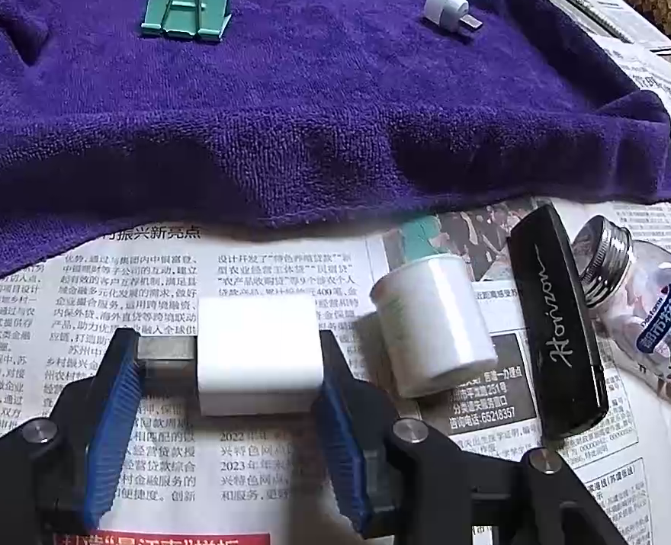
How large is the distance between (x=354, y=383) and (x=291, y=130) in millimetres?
76

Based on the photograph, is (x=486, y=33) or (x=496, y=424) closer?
(x=496, y=424)

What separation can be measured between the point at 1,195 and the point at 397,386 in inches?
5.14

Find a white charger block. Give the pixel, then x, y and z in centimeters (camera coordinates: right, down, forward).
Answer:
[257,354], at (-1.7, 1.8, 10.1)

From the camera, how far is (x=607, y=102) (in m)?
0.233

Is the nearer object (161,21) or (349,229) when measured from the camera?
(349,229)

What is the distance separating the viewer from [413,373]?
0.121 m

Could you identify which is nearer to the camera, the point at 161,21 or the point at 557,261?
the point at 557,261

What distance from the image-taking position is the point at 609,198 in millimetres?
206

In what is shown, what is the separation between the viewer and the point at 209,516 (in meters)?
0.104

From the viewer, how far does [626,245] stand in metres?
0.146

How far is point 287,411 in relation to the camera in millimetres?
113

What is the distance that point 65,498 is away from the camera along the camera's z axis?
0.188 feet

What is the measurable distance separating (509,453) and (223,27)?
0.219m

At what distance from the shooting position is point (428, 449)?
7.6 centimetres

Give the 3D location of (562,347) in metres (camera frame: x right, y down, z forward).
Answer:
(0.074, 0.025, 0.138)

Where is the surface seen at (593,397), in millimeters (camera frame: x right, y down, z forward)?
(81, 39, 124)

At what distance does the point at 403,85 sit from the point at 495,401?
148 mm

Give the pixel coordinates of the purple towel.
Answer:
(268, 106)
